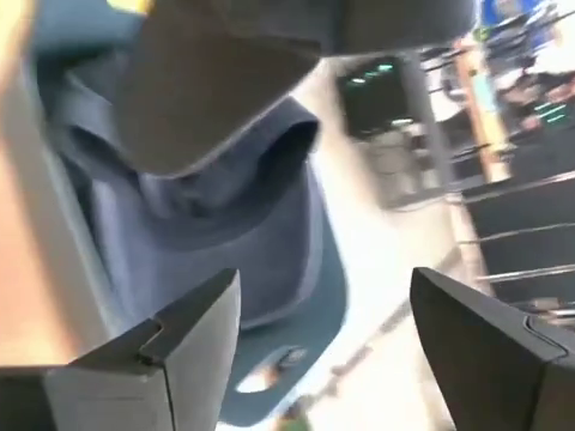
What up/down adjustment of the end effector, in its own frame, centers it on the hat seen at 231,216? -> Go 5.4 cm down.
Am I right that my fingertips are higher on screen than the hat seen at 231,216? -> No.
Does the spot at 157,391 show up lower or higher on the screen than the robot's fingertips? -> In the shot, the spot at 157,391 appears lower than the robot's fingertips.
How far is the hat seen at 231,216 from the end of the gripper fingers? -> My estimate: 21.4 cm.
